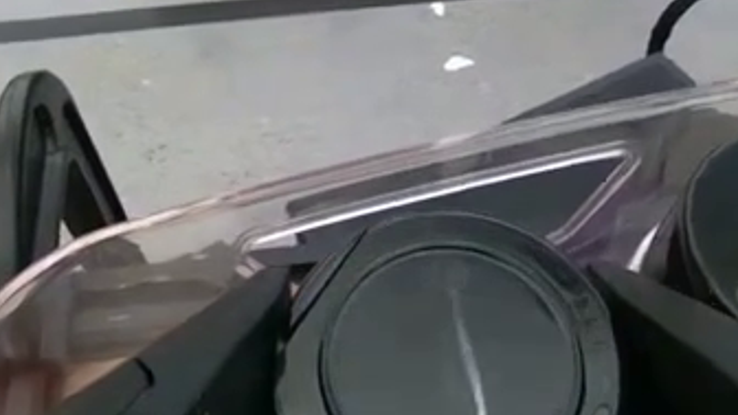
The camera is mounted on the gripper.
Quick one: how much further out is pixel column 473, row 64 than the dark-lidded jar near column 455, row 367?
a) 106.4 inches
b) 53.0 inches
c) 75.1 inches
=> b
Quick one: how much further out is pixel column 611, row 23 than pixel column 247, row 209?
a) 8.9 inches
b) 16.2 inches
c) 54.4 inches
d) 29.7 inches
=> c
Quick one: how much further out is pixel column 25, row 222 than pixel column 545, row 341?
a) 7.3 inches
b) 3.9 inches
=> b
How far does the camera sit from pixel column 736, row 60?
a) 344.1 inches
b) 54.6 inches
c) 100.8 inches
d) 186.3 inches
=> b
I'd like the distance from the camera to pixel column 624, row 391.
a) 11.7 inches
b) 6.4 inches
c) 3.5 inches
d) 21.4 inches
=> c
For the log: distance between the dark-lidded jar near column 455, row 367 and pixel column 247, row 209?
a) 1.3 inches
b) 0.9 inches
c) 1.9 inches
=> c
